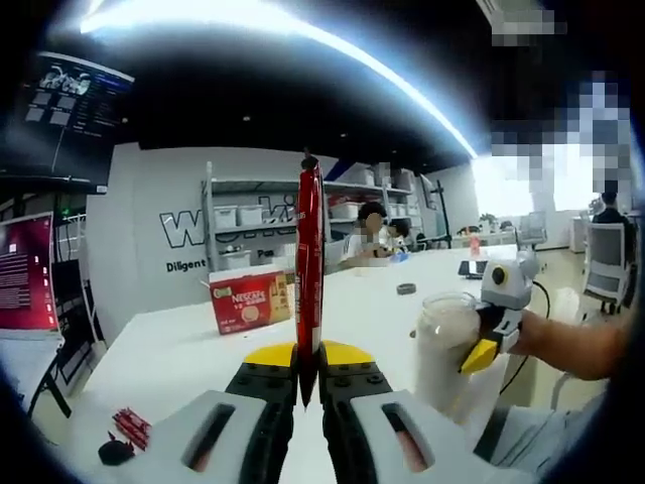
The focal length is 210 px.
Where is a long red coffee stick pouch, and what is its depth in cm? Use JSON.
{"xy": [309, 251], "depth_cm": 10.5}
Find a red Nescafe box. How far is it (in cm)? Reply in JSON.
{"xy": [249, 301], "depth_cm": 61.9}
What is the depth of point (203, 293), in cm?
245.2
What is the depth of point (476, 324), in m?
0.155
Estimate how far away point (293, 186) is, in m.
2.931
